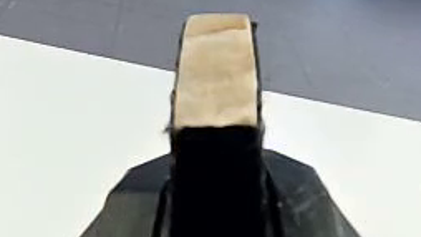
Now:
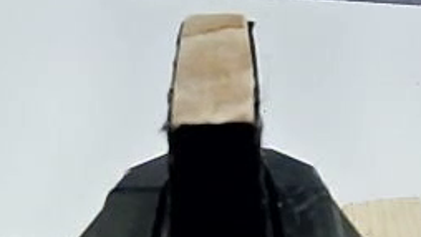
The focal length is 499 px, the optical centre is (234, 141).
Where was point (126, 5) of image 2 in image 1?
[42, 73]
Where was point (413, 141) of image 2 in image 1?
out of view
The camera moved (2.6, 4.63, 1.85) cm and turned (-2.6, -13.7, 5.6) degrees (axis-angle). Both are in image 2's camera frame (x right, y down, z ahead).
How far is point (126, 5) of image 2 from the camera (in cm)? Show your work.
In image 1: (42, 73)
Lens distortion: small
Corrected for the turn = (42, 73) rotated by (2.6, 13.7, -5.6) degrees = (162, 67)
Shift in y = 67 − 5 = 62 px
Pixels from centre = 67 − 141 = -74 px
Depth = (focal length × move down − pixels from centre × move ahead) ÷ shift = (499 × 4.63 − (-74) × 1.85) ÷ 62 = (2310.37 − (-136.9)) ÷ 62 = 2447.27 ÷ 62 = 39.5 cm
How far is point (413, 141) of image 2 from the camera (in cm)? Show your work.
In image 1: out of view, so can't triangulate
Depth ≈ 28.1 cm
